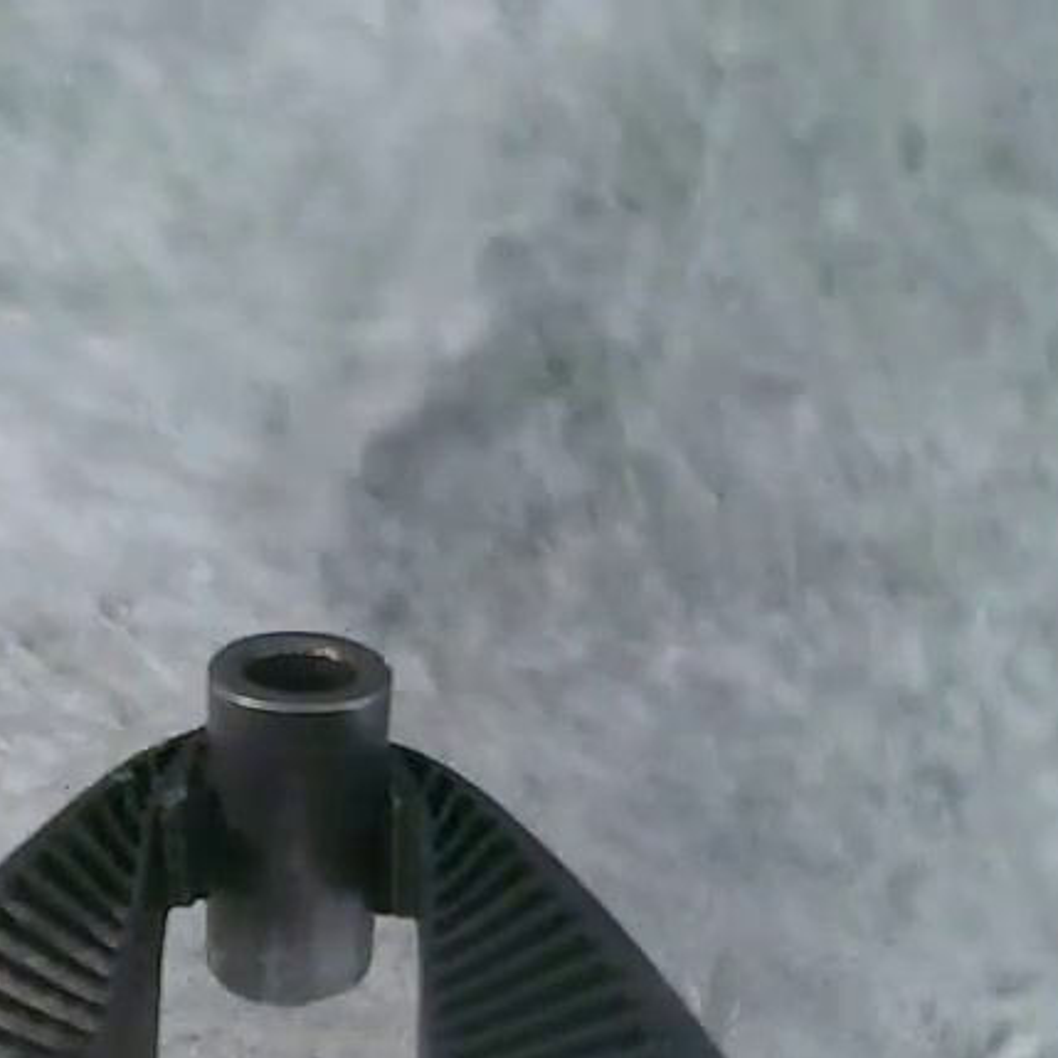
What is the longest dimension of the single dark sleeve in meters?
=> ~0.039 m
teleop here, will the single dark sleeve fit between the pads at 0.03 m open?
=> yes
